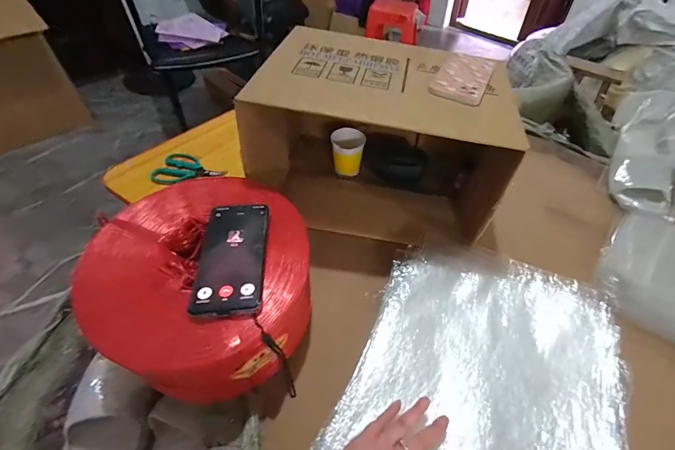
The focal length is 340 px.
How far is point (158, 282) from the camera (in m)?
0.399
